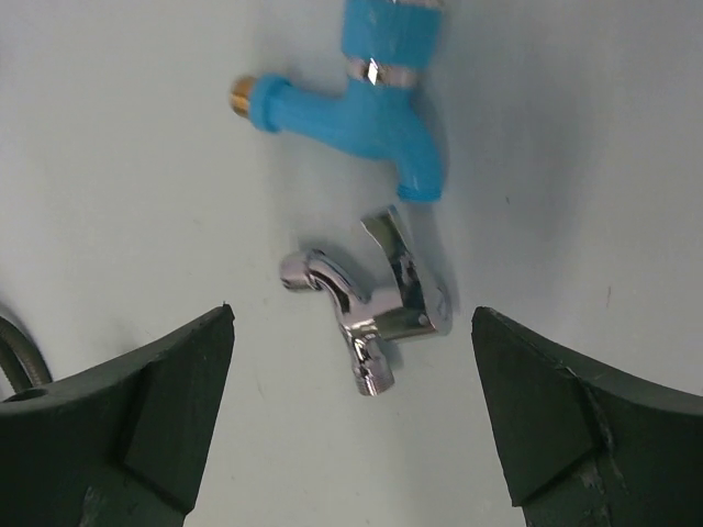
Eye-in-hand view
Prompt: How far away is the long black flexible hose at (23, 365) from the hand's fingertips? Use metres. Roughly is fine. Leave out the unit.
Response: 0.40

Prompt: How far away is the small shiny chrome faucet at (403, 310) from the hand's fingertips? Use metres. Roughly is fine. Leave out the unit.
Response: 0.05

